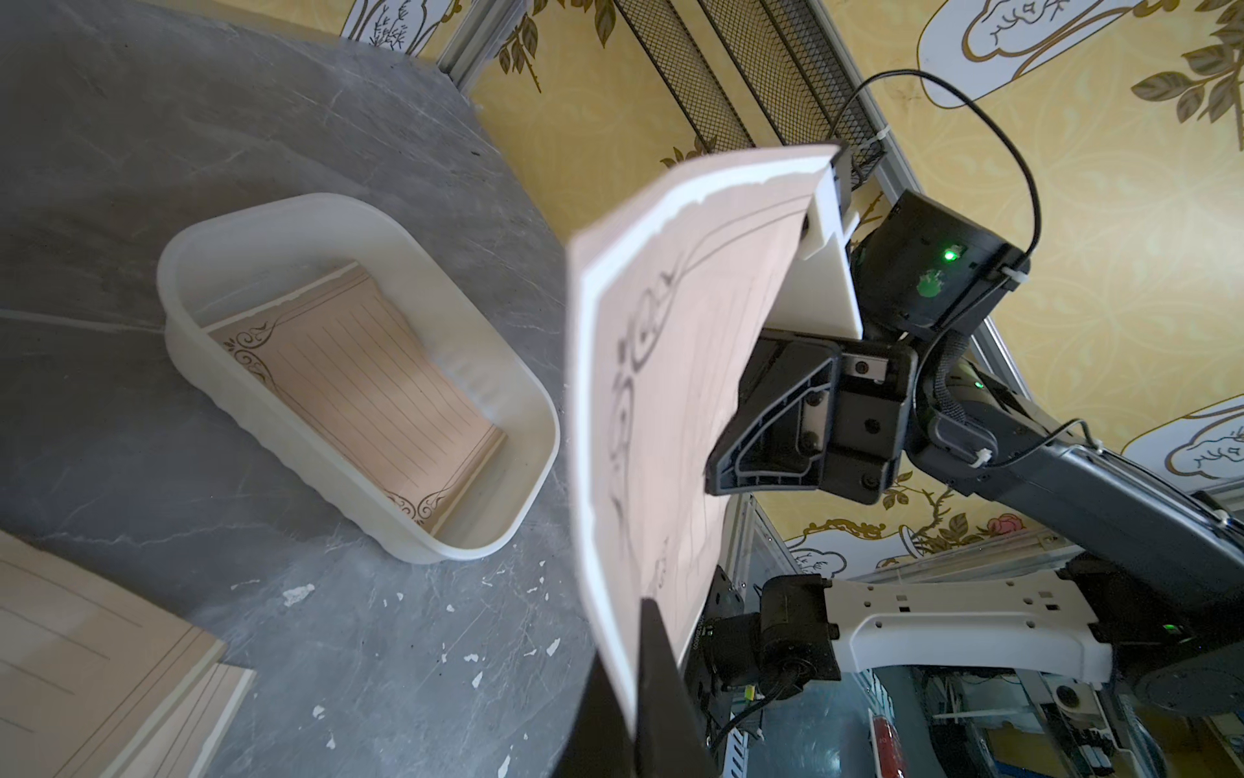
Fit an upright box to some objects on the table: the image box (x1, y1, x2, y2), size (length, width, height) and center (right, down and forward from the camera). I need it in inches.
- white plastic basket: [157, 194, 560, 563]; [9.8, 6.5, 2.4]; [-6.4, 0.0, 12.4] in

